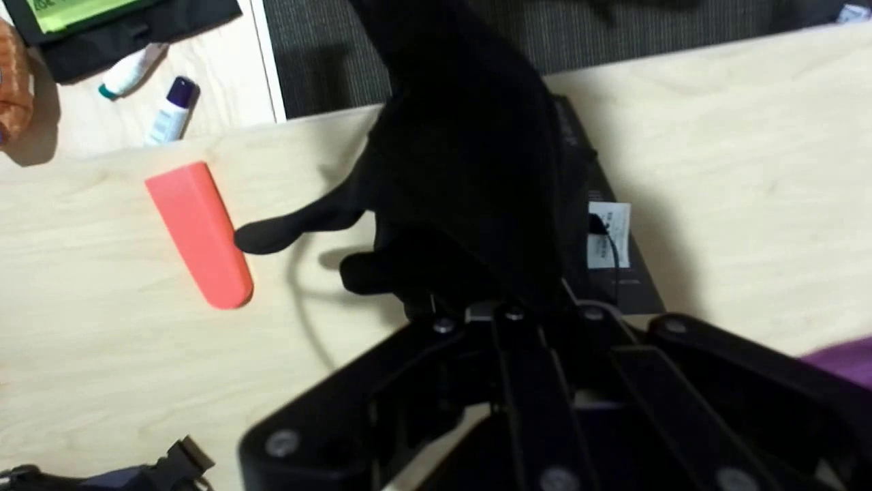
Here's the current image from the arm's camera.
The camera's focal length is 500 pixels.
Input: Tell me the width of the slim orange-red bar in the real world. Use a full sentence.
Output: From the image, the width of the slim orange-red bar is estimated at 4.2 centimetres.
Input: Between the light-wood bench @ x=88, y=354 and the slim orange-red bar @ x=201, y=235, how far is it? Use a full sentence.
Output: Measured in 3D, the distance from the slim orange-red bar to the light-wood bench is 15.9 centimetres.
Input: Figure out the length of the slim orange-red bar. Use a full sentence.
Output: The maximum extent of the slim orange-red bar is roughly 10.7 centimetres.
